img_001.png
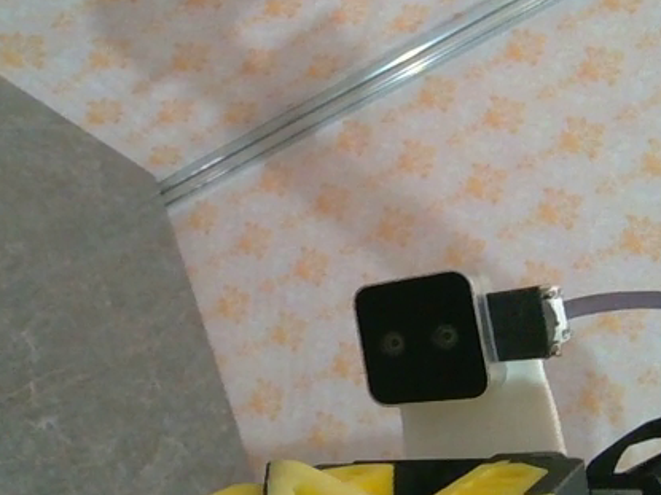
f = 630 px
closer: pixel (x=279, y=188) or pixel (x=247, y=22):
pixel (x=247, y=22)
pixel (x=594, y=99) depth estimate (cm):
80.7
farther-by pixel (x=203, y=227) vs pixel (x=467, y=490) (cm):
77.5
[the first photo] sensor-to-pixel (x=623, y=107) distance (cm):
79.5
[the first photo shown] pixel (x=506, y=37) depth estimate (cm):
85.6
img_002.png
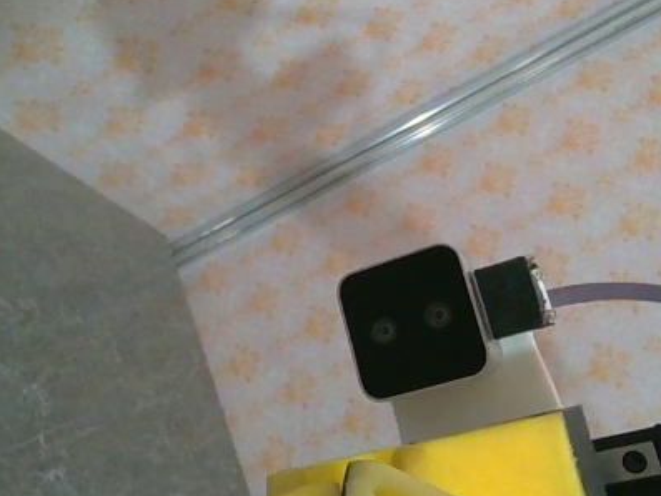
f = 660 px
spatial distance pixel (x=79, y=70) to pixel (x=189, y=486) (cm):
44.4
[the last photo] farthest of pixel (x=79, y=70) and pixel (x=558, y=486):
pixel (x=79, y=70)
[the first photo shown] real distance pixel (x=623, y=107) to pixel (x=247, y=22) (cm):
45.8
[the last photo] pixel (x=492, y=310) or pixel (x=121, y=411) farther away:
pixel (x=121, y=411)
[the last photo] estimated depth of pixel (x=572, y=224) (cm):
84.9
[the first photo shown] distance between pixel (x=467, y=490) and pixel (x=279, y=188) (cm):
77.5
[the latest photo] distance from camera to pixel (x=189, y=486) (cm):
68.4
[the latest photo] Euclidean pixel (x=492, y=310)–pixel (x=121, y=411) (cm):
52.5
